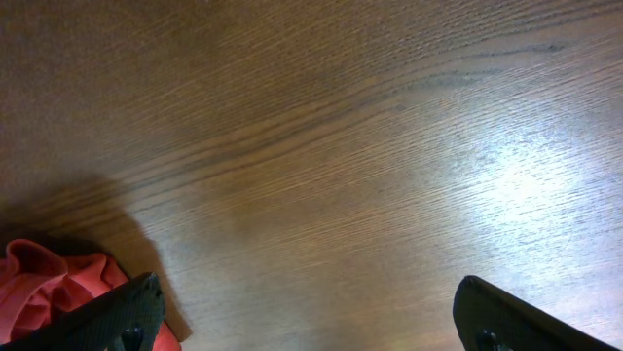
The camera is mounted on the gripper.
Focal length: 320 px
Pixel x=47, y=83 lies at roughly 21.6 centimeters from the camera.
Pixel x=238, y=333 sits 32.2 centimeters from the camera.
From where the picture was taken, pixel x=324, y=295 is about 29.0 centimeters away.
